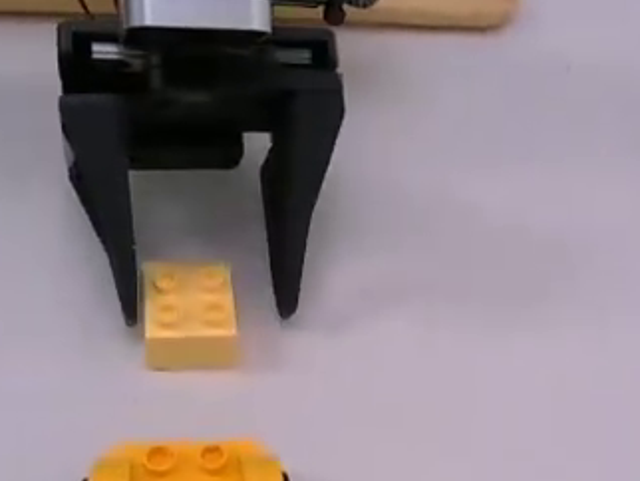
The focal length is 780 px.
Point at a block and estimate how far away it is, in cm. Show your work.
Pixel: (189, 303)
Opposite edges: (190, 265), (190, 368)
Size in the image = 368 − 265 = 103 px
Actual size ≈ 3.8 cm
Depth = focal length × actual size ÷ size in the image = 780 × 3.8 ÷ 103 = 28.8 cm
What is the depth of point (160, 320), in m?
0.27
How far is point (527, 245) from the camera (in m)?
0.35
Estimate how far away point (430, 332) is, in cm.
30.8
